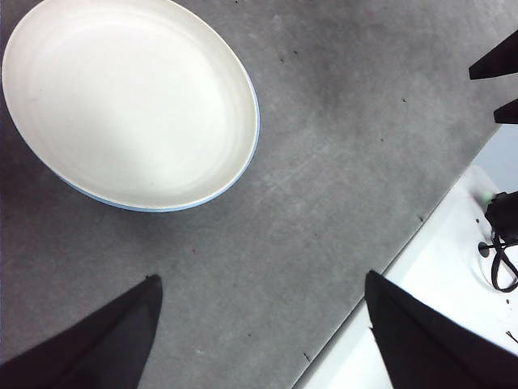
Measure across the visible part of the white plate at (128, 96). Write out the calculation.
Actual size ~ 19.7 cm
Edges: (7, 105), (256, 105)
Apparent size = 256 - 7 = 249 px
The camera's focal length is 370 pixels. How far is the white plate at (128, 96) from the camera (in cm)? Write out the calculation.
Depth = focal length * actual size / apparent size = 370 * 19.7 / 249 = 29.3 cm
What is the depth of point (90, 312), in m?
0.274
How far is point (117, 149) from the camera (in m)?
0.308
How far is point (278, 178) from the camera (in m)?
0.375
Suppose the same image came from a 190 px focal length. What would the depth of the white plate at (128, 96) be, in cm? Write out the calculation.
Depth = focal length * actual size / apparent size = 190 * 19.7 / 249 = 15.0 cm
